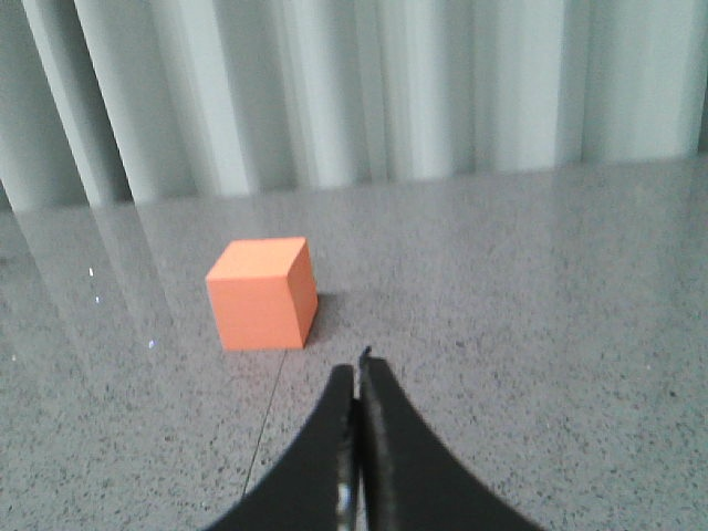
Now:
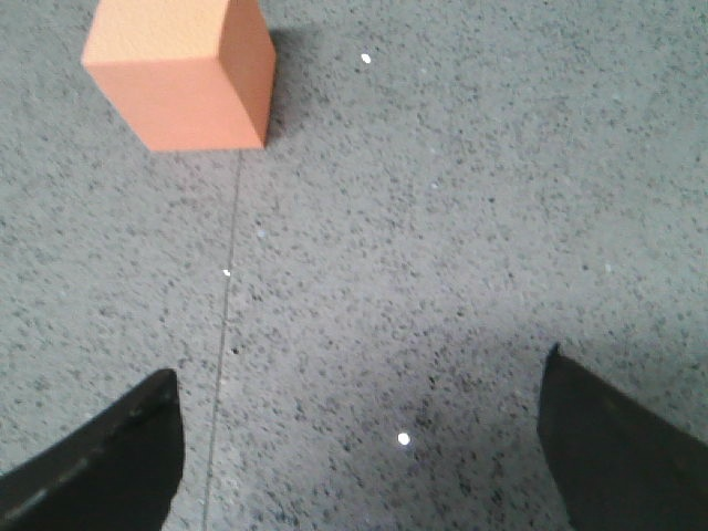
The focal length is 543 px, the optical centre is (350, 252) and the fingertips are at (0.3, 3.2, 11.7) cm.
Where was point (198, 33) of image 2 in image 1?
[277, 267]
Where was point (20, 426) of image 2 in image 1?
[82, 511]
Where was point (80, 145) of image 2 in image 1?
[175, 348]
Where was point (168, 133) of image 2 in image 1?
[242, 334]
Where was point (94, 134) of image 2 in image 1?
[186, 342]
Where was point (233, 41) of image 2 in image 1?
[296, 275]
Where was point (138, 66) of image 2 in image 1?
[237, 282]
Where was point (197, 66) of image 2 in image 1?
[273, 282]
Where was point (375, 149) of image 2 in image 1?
[380, 349]
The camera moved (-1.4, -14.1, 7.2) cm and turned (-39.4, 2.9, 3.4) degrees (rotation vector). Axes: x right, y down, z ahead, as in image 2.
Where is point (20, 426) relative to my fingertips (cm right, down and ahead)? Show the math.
Match in image 1: (82, 511)
Lens distortion: small
Without the rotation = (82, 511) rotated by (39.4, -2.9, -3.4) degrees = (74, 135)
Disparity in y = 135 - 426 = -291 px
Pixels from centre = 135 - 252 = -117 px
Depth = (focal length * move down - pixels from centre * move ahead) / disparity = (543 * (-14.1) - (-117) * 7.2) / (-291) = (-7656.3 - (-842.4)) / (-291) = -6813.9 / (-291) = 23.4 cm
Right of the camera: about -14.1 cm
Down from the camera: about 7.4 cm
Offset = (right, down, depth) - fingertips = (-14.1, 7.4, 23.4) - (0.3, 3.2, 11.7) = (-14.4, 4.2, 11.7) cm
Between the fingers? no
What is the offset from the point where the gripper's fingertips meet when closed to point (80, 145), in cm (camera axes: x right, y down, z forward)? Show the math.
Match in image 1: (175, 348)
Lens distortion: small
Without the rotation = (175, 348) rotated by (39.4, -2.9, -3.4) degrees = (114, -42)
Disparity in y = -42 - 145 = -187 px
Pixels from centre = -42 - 252 = -294 px
Depth = (focal length * move down - pixels from centre * move ahead) / disparity = (543 * (-14.1) - (-294) * 7.2) / (-187) = (-7656.3 - (-2116.8)) / (-187) = -5539.5 / (-187) = 29.6 cm
Right of the camera = (x - centre x) * depth / focal length = (80 - 350) * 29.6 / 543 = -14.7 cm
Down from the camera = (y - centre y) * depth / focal length = (145 - 252) * 29.6 / 543 = -5.8 cm
Offset = (right, down, depth) - fingertips = (-14.7, -5.8, 29.6) - (0.3, 3.2, 11.7) = (-15.0, -9.0, 17.9) cm
Between the fingers? no
